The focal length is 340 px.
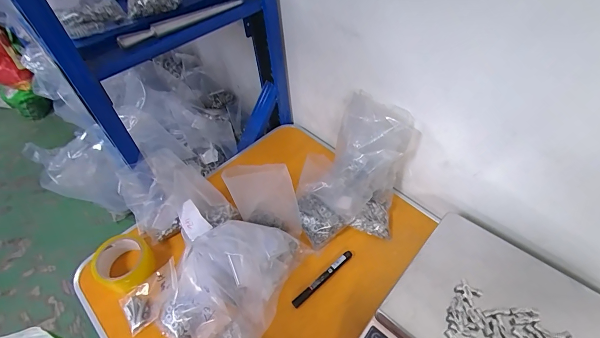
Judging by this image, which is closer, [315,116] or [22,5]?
[22,5]

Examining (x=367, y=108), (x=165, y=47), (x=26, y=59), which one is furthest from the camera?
(x=26, y=59)

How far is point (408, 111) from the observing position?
586 millimetres

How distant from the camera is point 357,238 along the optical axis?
0.663 meters

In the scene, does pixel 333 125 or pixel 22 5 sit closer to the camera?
pixel 22 5

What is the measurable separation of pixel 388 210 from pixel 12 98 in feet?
7.186

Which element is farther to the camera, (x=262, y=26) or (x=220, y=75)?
(x=220, y=75)

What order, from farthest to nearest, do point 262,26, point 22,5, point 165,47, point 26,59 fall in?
1. point 26,59
2. point 262,26
3. point 165,47
4. point 22,5

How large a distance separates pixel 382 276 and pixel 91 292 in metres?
0.546

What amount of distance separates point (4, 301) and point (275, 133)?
4.441 feet

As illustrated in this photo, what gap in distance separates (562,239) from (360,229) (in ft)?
1.040

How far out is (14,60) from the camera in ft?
5.725

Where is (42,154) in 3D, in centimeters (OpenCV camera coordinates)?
(-105.2, -5.8, 137.3)

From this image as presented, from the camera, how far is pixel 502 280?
504 millimetres

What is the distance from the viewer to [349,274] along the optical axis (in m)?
0.626

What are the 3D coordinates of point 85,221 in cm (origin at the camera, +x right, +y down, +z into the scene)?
(-96.5, 23.4, 151.4)

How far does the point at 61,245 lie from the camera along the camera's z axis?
4.780 ft

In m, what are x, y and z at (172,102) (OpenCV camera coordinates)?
(-0.348, -0.182, 0.921)

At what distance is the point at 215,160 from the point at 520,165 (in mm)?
703

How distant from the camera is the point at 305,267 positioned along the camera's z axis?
63.6 centimetres

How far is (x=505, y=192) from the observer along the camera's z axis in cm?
54.2

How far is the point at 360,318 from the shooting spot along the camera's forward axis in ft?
1.916

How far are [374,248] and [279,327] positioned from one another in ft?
0.755
